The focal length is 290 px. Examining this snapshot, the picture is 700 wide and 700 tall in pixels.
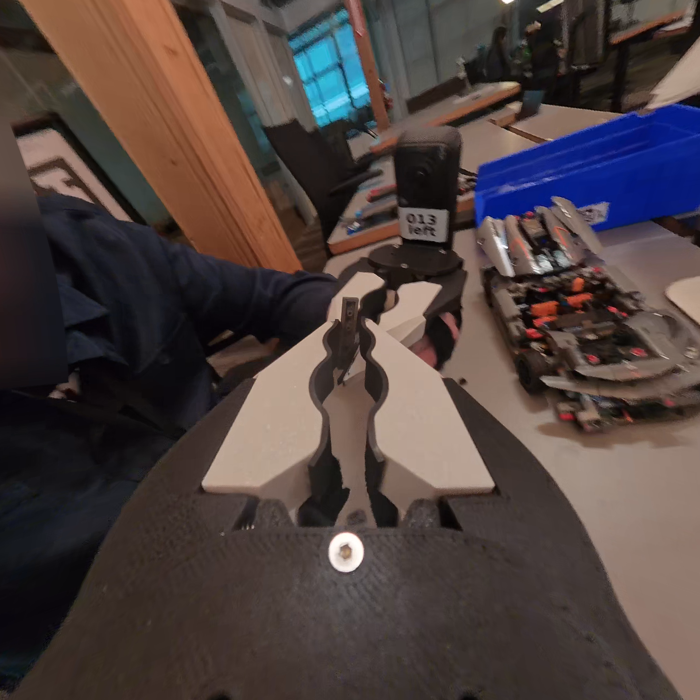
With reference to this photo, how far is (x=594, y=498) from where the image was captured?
0.217 meters

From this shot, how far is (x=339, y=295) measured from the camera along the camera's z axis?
198 millimetres

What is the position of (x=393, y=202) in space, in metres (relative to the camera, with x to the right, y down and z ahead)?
(0.110, -0.371, 0.737)

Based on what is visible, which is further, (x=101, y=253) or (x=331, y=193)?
(x=331, y=193)

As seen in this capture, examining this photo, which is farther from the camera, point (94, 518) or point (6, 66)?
point (6, 66)

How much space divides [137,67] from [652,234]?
880mm

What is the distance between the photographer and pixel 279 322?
1.595 ft

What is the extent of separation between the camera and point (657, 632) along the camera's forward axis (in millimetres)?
163

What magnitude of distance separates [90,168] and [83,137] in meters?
2.962

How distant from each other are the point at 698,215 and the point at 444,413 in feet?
1.927

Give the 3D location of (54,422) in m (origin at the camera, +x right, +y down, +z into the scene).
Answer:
(-0.282, 0.069, 0.280)

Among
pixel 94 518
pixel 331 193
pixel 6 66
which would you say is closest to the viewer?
pixel 94 518

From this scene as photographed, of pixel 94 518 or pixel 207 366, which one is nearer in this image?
pixel 94 518

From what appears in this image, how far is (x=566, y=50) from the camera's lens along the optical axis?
123.3 centimetres

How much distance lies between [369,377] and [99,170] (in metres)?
0.911

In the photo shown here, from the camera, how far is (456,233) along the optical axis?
637 mm

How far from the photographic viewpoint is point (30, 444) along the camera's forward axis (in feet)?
0.851

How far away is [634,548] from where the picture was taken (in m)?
0.191

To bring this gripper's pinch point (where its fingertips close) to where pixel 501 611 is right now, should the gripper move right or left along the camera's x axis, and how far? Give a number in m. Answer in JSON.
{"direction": "right", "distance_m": 0.022}

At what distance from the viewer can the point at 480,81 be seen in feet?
13.700

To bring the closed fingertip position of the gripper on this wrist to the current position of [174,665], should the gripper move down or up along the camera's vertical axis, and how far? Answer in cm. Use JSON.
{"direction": "down", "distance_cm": 5.6}

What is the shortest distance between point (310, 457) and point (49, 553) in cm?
31.8

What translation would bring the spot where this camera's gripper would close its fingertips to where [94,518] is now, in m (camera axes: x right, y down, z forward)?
(-0.230, 0.167, 0.112)

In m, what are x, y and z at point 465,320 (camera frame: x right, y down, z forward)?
(0.164, -0.042, 0.416)

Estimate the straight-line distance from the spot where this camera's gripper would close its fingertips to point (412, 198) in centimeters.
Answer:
13.1

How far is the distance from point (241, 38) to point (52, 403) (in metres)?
5.120

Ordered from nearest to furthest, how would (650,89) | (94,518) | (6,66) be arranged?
(94,518)
(6,66)
(650,89)
